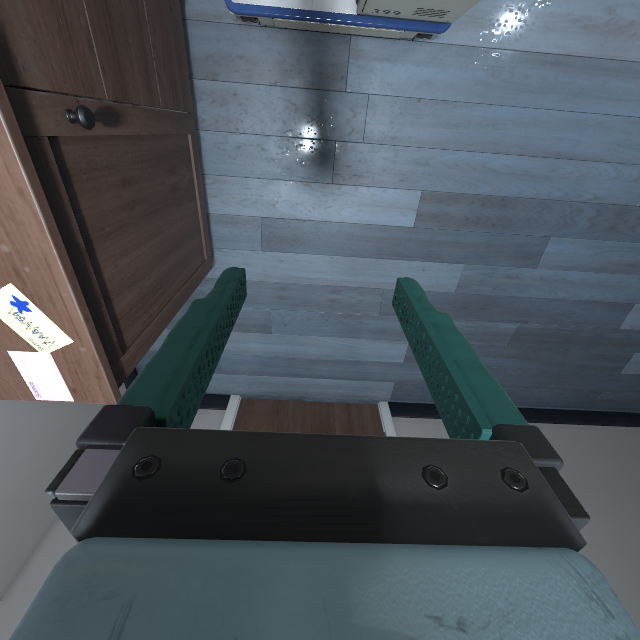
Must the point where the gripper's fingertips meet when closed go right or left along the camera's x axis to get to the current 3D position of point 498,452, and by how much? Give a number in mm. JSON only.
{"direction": "right", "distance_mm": 36}

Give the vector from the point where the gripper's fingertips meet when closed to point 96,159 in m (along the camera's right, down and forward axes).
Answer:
(-0.415, -0.279, 0.397)

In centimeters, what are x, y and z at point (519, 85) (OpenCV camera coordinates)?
(65.5, -77.0, 99.9)

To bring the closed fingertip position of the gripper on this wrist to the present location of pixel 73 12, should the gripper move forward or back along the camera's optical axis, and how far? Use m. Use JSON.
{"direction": "forward", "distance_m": 0.318}

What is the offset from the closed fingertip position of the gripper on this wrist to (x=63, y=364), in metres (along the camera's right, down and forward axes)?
(-0.487, 0.103, 0.410)

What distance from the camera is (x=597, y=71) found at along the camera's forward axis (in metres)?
0.981

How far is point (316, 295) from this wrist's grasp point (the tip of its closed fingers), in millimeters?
1236

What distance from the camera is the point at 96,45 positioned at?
0.538 meters

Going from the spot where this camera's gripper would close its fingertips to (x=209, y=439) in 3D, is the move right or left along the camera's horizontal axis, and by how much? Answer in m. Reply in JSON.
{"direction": "left", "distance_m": 0.022}

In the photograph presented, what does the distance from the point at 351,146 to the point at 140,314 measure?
2.916 ft

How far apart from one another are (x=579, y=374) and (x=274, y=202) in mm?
1831

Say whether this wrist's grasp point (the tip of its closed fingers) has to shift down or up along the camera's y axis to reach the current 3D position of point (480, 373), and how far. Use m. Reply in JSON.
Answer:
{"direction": "down", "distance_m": 0.036}

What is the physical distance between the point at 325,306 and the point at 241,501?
1383mm

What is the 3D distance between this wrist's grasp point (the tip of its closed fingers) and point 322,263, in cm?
117.3

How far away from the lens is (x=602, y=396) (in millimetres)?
1754

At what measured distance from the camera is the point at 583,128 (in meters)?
1.063

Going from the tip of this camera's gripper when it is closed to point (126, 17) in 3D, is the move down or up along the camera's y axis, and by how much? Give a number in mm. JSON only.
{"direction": "up", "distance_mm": 594}

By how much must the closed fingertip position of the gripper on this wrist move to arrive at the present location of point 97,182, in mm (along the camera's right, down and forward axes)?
(-418, -239, 403)

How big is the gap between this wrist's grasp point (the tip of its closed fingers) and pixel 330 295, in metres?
1.237

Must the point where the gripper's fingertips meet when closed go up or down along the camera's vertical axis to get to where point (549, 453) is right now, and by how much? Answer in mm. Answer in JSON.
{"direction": "down", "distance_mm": 50}
